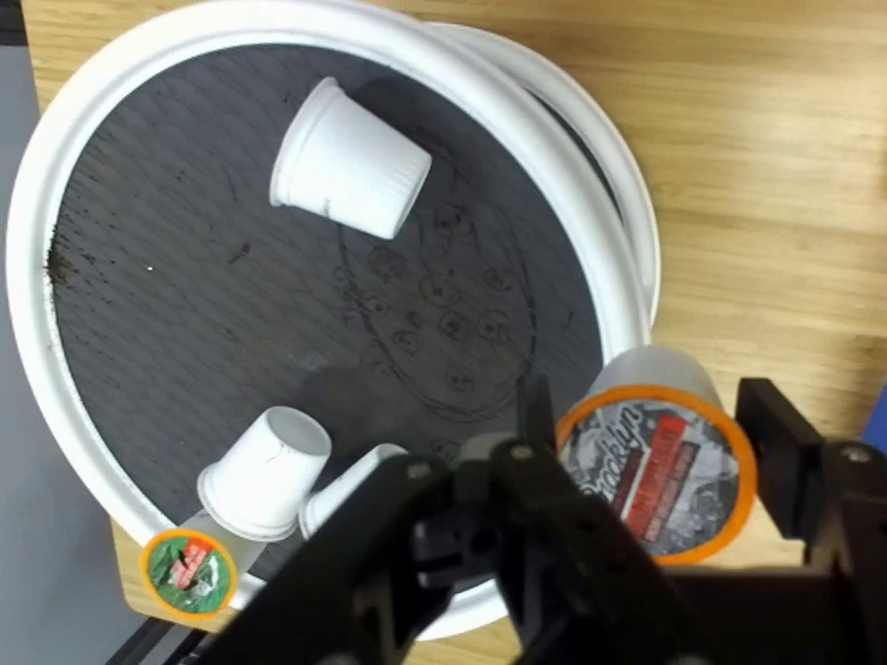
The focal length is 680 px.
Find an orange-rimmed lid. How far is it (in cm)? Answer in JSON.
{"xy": [668, 441], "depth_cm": 15.8}
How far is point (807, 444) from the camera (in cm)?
13.2
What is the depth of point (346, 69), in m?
0.256
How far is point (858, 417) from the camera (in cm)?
44.1
